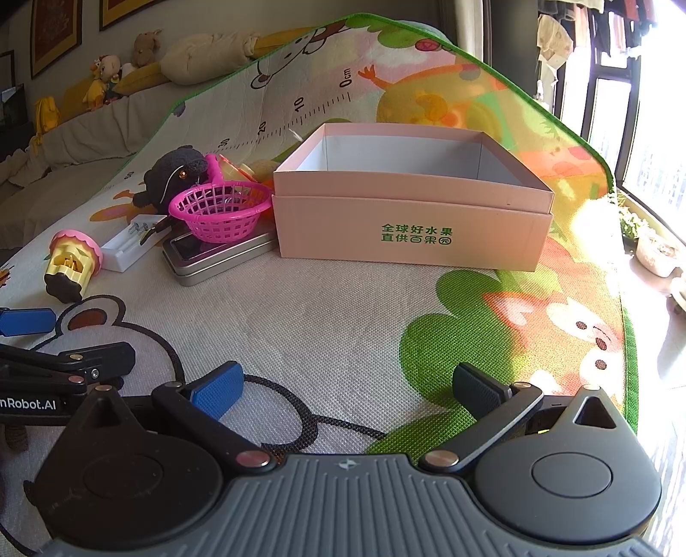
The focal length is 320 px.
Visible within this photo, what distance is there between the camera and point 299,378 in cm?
15.2

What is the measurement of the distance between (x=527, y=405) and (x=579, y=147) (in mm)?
427

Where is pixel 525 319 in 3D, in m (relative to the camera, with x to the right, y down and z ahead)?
(0.114, 0.020, 0.182)

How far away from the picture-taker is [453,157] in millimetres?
344

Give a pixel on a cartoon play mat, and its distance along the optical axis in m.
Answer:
(343, 308), 0.193 m

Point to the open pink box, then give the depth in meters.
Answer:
[411, 214], 0.200 meters

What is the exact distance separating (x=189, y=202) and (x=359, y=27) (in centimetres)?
53.7

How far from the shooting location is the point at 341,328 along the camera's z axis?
179mm

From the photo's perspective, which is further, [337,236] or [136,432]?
[337,236]

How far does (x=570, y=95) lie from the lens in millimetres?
2278

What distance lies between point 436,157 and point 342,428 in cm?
32.5

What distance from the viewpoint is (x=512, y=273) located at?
22.0cm

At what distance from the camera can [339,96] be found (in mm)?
460

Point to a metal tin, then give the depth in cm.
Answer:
[214, 257], 21.2 cm

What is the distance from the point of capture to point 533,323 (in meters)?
0.179

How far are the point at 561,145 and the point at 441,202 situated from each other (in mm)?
301

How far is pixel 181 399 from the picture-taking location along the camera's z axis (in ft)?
0.251

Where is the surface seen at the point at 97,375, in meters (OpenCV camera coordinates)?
(-0.121, 0.042, 0.117)

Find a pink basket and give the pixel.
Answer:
[218, 210]

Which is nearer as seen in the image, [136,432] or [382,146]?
[136,432]

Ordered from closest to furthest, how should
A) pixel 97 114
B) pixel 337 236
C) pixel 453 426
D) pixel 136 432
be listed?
pixel 136 432
pixel 453 426
pixel 337 236
pixel 97 114

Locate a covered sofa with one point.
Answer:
(86, 129)
